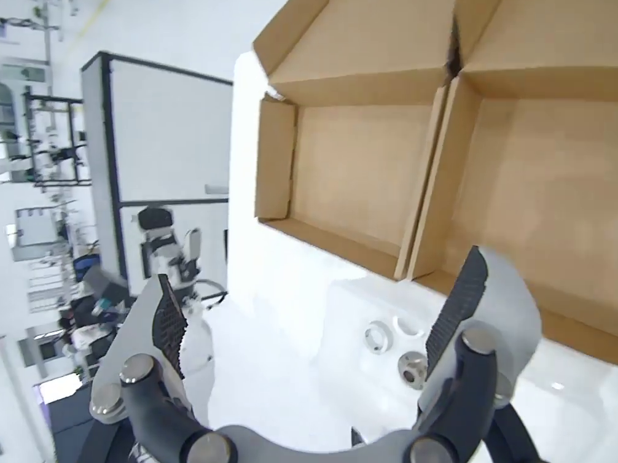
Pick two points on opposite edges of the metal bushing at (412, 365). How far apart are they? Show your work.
Physical span ≈ 5.2 cm
Opposite edges: (412, 350), (412, 388)
Apparent span = 388 - 350 = 38 px
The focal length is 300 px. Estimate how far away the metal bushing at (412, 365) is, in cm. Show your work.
Depth = focal length × physical span / apparent span = 300 × 5.2 / 38 = 41.1 cm
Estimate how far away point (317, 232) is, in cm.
50.4
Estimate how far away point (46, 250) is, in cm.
419.4
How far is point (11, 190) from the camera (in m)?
3.846
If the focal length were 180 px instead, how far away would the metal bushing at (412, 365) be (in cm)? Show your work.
Depth = focal length × physical span / apparent span = 180 × 5.2 / 38 = 24.6 cm
